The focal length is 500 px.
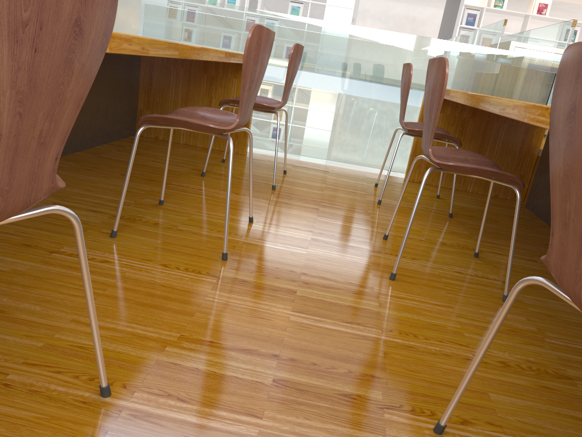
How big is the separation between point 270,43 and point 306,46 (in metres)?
1.62

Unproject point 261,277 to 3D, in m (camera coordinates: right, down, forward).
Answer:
(-0.09, 0.17, 1.47)

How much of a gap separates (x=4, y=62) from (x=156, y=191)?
167 centimetres

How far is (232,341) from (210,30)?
2.47 meters

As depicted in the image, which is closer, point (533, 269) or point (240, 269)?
point (240, 269)

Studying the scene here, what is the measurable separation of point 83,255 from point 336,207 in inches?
65.7

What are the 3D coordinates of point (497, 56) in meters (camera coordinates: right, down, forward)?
(1.84, -1.45, 4.49)

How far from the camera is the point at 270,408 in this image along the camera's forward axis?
93cm

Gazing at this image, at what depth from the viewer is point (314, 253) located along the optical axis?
5.68 ft

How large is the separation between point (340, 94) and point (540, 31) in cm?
155

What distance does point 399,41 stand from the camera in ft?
24.4

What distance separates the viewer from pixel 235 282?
4.64 ft

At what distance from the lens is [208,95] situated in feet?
10.2

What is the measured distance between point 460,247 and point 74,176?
1.65 metres

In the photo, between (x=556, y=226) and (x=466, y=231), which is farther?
(x=466, y=231)

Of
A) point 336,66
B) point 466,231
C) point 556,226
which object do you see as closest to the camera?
point 556,226

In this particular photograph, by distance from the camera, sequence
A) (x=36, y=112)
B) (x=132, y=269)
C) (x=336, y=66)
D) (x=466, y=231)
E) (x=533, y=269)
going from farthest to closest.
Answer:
1. (x=336, y=66)
2. (x=466, y=231)
3. (x=533, y=269)
4. (x=132, y=269)
5. (x=36, y=112)

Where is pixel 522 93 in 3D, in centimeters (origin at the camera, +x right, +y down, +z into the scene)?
(144, -78, 313)

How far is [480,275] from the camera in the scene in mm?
1790

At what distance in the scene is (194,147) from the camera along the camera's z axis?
10.5 feet

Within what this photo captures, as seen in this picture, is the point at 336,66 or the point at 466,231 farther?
the point at 336,66

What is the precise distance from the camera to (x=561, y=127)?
2.22 feet

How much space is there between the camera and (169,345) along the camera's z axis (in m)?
1.07
